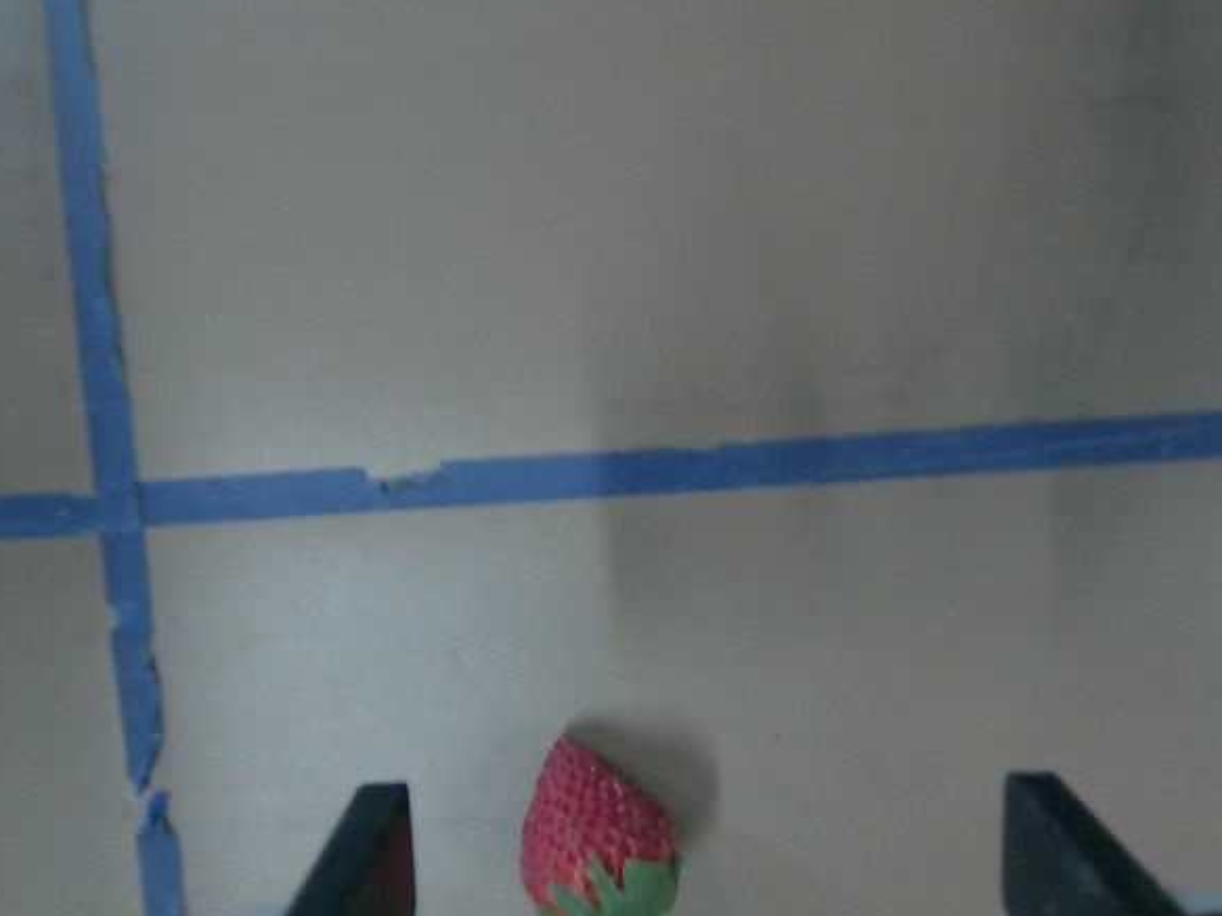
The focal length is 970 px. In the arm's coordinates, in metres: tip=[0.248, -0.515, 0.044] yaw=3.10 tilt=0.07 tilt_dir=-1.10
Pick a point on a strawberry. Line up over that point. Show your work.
Strawberry: at (598, 841)
Going straight down, the gripper lands at: (694, 708)
Gap right in the picture ≈ -0.019 m
Gap up in the picture ≈ -0.019 m
Picture right, in the arm's axes = (cos(yaw), sin(yaw)) = (cos(3.10), sin(3.10)) = (-0.999, 0.042)
Picture up, in the arm's axes = (-sin(yaw), cos(yaw)) = (-0.042, -0.999)
Move = gap right × picture right + gap up × picture up = -0.019 × (-0.999, 0.042) + (-0.019) × (-0.042, -0.999) = (0.020, 0.018) m
Target = tip + move = (0.248, -0.515) + (0.020, 0.018) = (0.268, -0.497) m
Length of the move = √(0.020² + 0.018²) = 0.027 m
Lined up before moving (within 0.02 m)? 0.027 ≥ 0.02, so no
